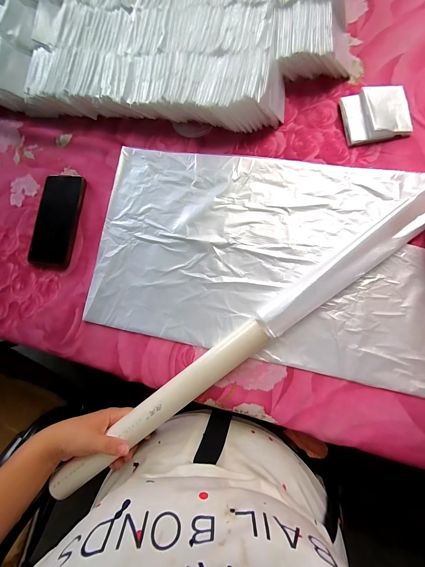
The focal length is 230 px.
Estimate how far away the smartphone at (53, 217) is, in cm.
40.3
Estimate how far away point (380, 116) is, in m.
0.342
